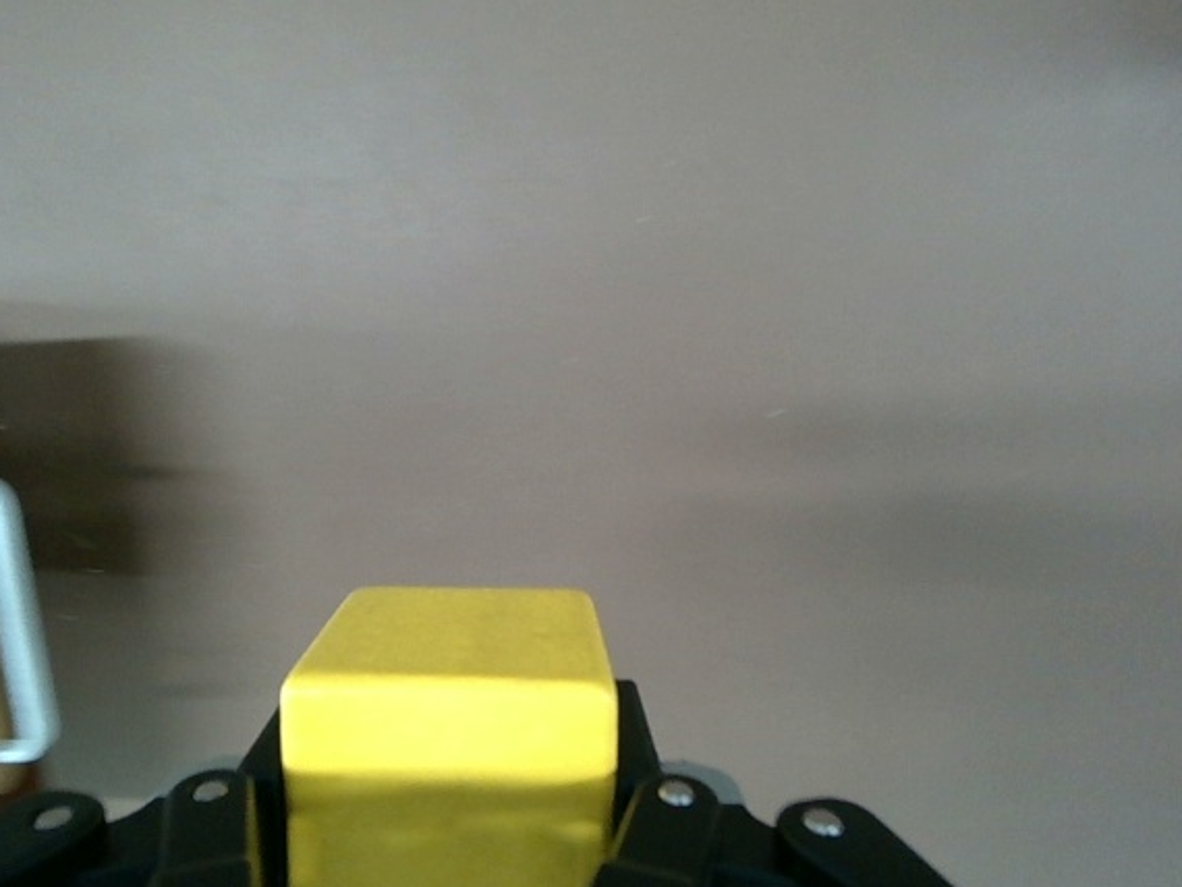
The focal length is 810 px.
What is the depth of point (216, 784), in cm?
11.7
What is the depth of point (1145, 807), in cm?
51.6
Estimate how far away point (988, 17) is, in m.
0.436
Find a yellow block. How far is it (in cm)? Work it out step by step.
Position in the image: (446, 713)
Edges: (283, 757), (614, 757)
Size in pixels = 614 − 283 = 331 px
Real size ≈ 4.9 cm
Depth = focal length × real size / size in pixels = 810 × 4.9 / 331 = 12.0 cm
